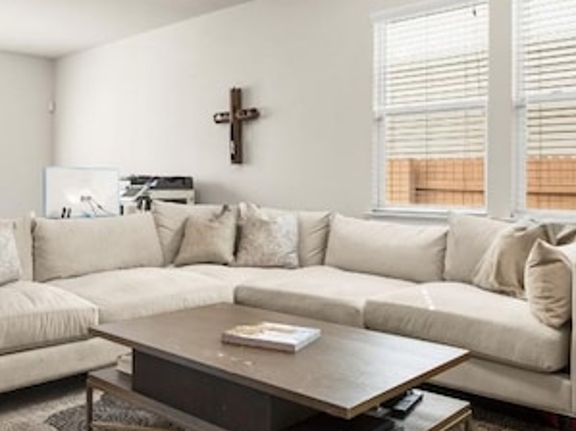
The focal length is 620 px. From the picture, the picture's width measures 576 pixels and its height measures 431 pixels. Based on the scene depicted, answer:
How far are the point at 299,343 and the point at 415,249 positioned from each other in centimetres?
177

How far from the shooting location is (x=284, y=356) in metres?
2.15

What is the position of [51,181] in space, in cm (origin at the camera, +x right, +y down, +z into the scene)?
(-174, -25, 443)

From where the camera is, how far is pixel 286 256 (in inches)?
167

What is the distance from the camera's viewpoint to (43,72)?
7.45m

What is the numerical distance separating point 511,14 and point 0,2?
13.5 feet

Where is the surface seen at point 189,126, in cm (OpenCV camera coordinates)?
(-94, -85, 577)

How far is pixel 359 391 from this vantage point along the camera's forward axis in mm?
1836

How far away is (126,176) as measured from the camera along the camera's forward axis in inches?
253

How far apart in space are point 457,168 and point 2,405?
119 inches

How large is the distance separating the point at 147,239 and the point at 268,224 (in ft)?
2.76

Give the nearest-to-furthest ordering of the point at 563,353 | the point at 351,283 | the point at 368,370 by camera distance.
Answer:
the point at 368,370
the point at 563,353
the point at 351,283

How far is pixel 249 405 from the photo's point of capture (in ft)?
6.50

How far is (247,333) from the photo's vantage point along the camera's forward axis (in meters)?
2.30

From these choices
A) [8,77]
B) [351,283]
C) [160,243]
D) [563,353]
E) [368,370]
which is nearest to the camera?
[368,370]

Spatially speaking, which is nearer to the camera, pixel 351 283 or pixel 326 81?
pixel 351 283

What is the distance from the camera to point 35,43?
263 inches

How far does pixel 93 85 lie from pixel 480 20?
179 inches

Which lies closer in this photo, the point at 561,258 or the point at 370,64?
the point at 561,258

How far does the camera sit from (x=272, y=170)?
5114 millimetres

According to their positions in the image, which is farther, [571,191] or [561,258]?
[571,191]

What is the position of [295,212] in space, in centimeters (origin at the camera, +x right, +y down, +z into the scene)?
(5, -3, 455)

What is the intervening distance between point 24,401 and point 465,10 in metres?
3.45
